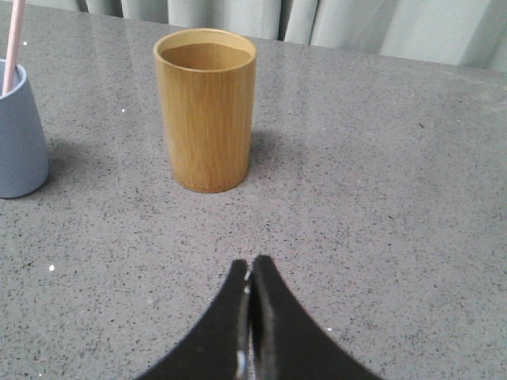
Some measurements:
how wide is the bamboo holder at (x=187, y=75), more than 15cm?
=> no
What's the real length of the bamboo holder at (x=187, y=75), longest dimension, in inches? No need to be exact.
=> 6in
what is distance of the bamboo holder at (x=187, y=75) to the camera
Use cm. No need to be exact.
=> 29cm
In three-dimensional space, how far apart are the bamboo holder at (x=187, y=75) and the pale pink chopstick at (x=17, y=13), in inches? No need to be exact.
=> 6in
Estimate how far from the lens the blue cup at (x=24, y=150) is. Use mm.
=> 330mm
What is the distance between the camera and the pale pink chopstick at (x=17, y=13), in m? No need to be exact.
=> 0.30m
